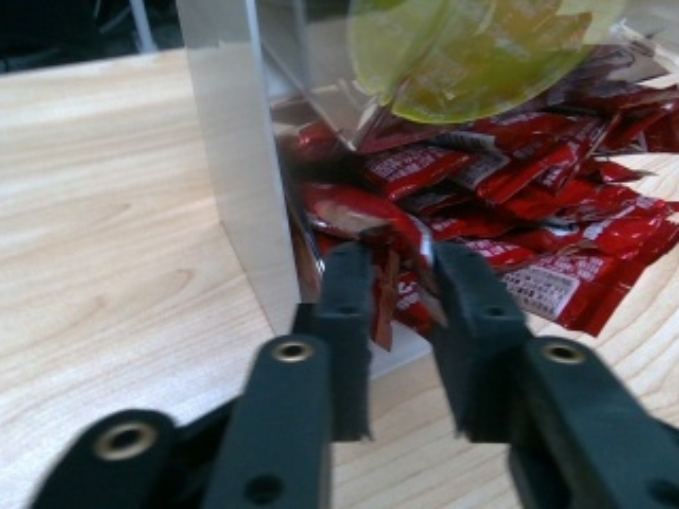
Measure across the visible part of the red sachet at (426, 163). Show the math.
Physical span ≈ 2.4 cm
Edges: (371, 181), (458, 153)
Span in the image = sqrt((458 - 371)^2 + (181 - 153)^2) = 91 px
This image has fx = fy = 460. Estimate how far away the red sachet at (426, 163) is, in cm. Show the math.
Depth = focal length * physical span / span in the image = 460 * 2.4 / 91 = 12.1 cm
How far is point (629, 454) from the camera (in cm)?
5.2
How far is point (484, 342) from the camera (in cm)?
7.5
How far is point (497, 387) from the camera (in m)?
0.08
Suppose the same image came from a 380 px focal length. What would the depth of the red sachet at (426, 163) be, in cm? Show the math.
Depth = focal length * physical span / span in the image = 380 * 2.4 / 91 = 10.0 cm
